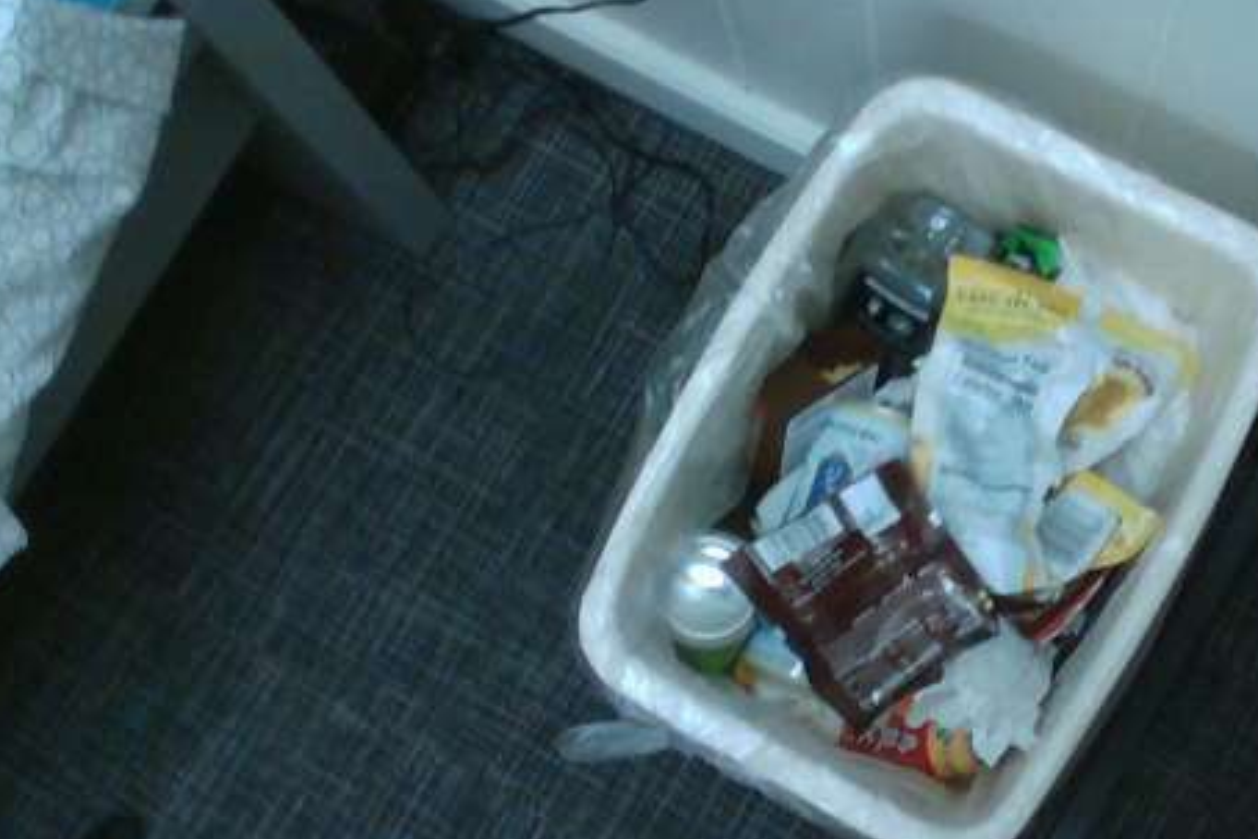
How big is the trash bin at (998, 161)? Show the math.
Actual size ~ 31.2 cm
Edge pixels: (769, 793), (1090, 151)
Apparent size = sqrt((1090 - 769)**2 + (793 - 151)**2) = 718 px
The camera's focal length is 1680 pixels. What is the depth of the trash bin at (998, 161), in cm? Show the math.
Distance = focal length * actual size / apparent size = 1680 * 31.2 / 718 = 73.0 cm
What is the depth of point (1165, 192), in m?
0.736
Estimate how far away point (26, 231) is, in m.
0.715
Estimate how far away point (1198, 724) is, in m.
1.051
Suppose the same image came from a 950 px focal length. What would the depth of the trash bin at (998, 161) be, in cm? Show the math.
Distance = focal length * actual size / apparent size = 950 * 31.2 / 718 = 41.3 cm
